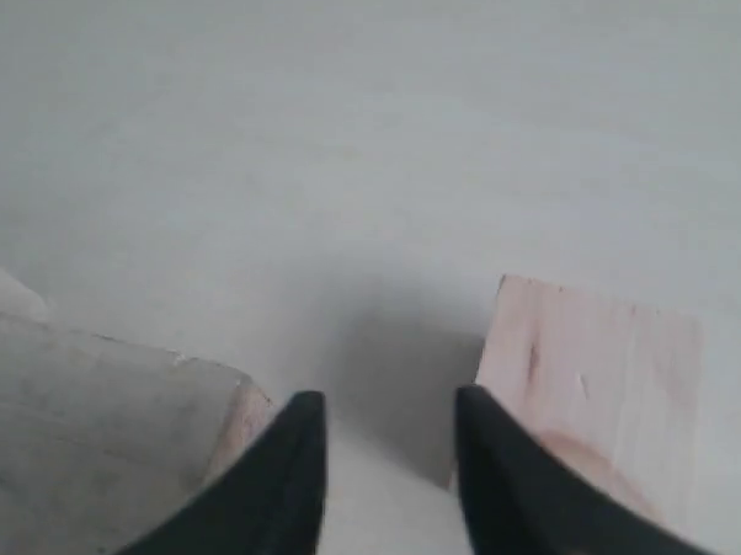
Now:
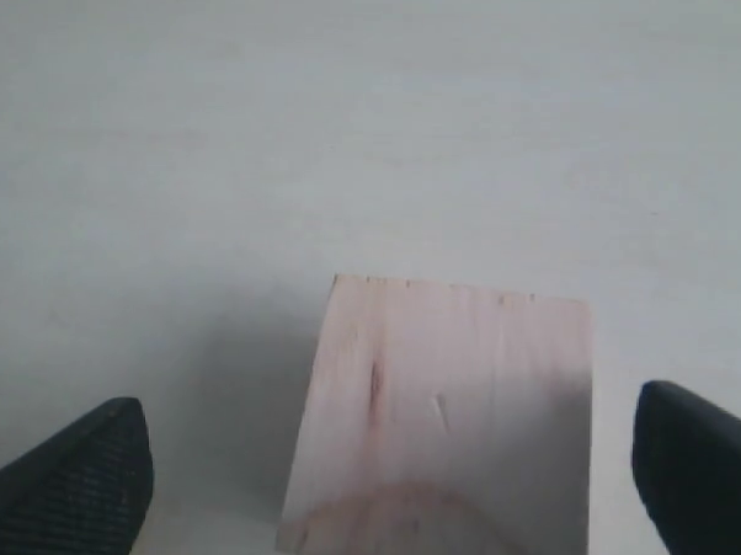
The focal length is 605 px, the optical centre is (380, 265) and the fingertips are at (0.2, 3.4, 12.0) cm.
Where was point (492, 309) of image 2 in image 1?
[627, 316]
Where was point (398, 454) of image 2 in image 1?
[549, 413]
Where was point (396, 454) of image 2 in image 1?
[548, 412]
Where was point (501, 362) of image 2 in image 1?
[631, 357]
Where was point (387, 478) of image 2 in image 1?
[541, 428]
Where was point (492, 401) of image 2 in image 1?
[624, 385]
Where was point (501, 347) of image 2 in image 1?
[632, 346]
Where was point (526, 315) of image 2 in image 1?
[652, 324]
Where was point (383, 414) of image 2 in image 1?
[539, 383]
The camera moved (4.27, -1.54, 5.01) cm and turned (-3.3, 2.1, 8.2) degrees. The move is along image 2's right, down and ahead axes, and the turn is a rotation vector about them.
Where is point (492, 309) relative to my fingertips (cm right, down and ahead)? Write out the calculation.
Same point in image 1: (627, 316)
Lens distortion: small
With the camera's turn undone = (627, 316) rotated by (3.3, -2.1, -8.2) degrees = (603, 247)
Parallax in x = 603 - 492 = 111 px
Pixels from centre = 603 - 380 = 223 px
Depth = (focal length * move right - pixels from centre * move ahead) / parallax = (605 * 4.27 - 223 * 5.01) / 111 = (2583.35 - 1117.23) / 111 = 1466.12 / 111 = 13.2 cm
Right of the camera = (x - centre x) * depth / focal length = (492 - 380) * 13.2 / 605 = 2.4 cm
Down from the camera = (y - centre y) * depth / focal length = (309 - 265) * 13.2 / 605 = 1.0 cm
From the fingertips = (right, down, depth) - fingertips = (2.4, 1.0, 13.2) - (0.2, 3.4, 12.0) = (2.2, -2.4, 1.2) cm
Is that point where the fingertips would close? no
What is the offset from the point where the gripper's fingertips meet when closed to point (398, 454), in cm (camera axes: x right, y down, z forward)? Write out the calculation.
Same point in image 1: (549, 413)
Lens distortion: small
With the camera's turn undone = (549, 413) rotated by (3.3, -2.1, -8.2) degrees = (540, 352)
Parallax in x = 540 - 398 = 142 px
Pixels from centre = 540 - 380 = 160 px
Depth = (focal length * move right - pixels from centre * move ahead) / parallax = (605 * 4.27 - 160 * 5.01) / 142 = (2583.35 - 801.6) / 142 = 1781.75 / 142 = 12.5 cm
Right of the camera = (x - centre x) * depth / focal length = (398 - 380) * 12.5 / 605 = 0.4 cm
Down from the camera = (y - centre y) * depth / focal length = (454 - 265) * 12.5 / 605 = 3.9 cm
From the fingertips = (right, down, depth) - fingertips = (0.4, 3.9, 12.5) - (0.2, 3.4, 12.0) = (0.2, 0.5, 0.5) cm
Is that point where the fingertips would close? yes
